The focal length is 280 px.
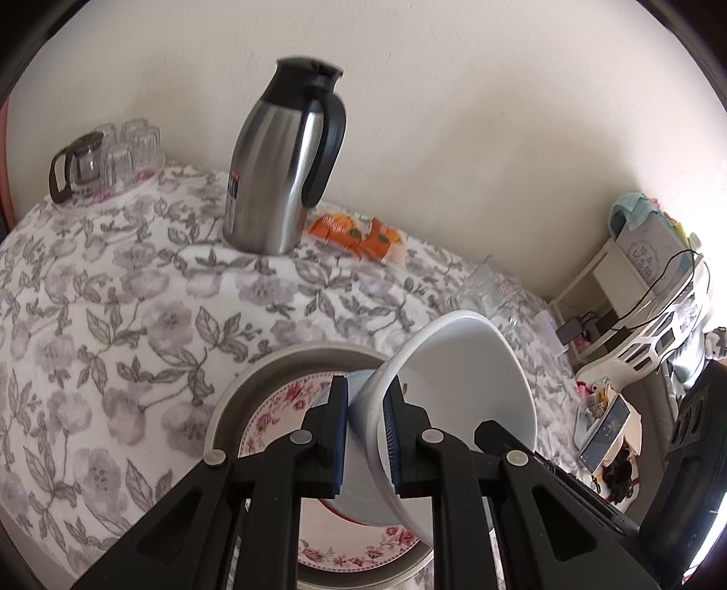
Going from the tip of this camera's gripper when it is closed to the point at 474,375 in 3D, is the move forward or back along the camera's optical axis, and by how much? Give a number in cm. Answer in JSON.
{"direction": "forward", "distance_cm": 2.9}

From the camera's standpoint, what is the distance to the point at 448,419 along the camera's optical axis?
6.87 inches

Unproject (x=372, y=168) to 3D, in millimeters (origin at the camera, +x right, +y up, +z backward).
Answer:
(21, 285, -499)

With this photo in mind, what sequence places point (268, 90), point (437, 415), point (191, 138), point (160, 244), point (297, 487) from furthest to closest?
point (191, 138) → point (160, 244) → point (268, 90) → point (437, 415) → point (297, 487)

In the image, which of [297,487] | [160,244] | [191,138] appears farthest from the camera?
[191,138]

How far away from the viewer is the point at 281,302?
34.5cm

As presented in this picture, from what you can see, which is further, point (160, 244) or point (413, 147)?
point (413, 147)

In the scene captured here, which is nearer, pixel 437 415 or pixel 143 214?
pixel 437 415

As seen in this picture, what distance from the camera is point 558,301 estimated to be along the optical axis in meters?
0.684

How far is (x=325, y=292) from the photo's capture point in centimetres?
37.2

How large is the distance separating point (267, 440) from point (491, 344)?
188 millimetres

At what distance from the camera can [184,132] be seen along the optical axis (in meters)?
0.411

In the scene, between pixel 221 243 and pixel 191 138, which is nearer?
pixel 221 243

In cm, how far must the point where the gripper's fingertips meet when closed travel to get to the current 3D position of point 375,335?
24.2

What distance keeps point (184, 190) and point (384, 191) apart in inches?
15.64

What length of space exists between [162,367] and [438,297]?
42.2 centimetres

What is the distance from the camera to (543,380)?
0.460m

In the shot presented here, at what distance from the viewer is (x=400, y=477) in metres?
0.066

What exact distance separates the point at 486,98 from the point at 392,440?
57.3 centimetres

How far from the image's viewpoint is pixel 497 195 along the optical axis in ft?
1.711

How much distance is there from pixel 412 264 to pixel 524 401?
388mm

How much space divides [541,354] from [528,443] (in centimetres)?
47.7

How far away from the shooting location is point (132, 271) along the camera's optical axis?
0.259 m

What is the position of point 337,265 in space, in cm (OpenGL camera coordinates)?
(-3.8, 7.2, -42.3)

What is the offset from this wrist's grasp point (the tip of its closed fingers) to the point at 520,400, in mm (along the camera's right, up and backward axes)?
(95, -18, -12)

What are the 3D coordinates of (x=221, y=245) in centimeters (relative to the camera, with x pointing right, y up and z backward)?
(-20.2, 9.6, -35.7)

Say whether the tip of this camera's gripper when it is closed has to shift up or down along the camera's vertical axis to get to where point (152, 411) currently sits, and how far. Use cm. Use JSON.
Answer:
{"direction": "down", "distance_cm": 6.2}
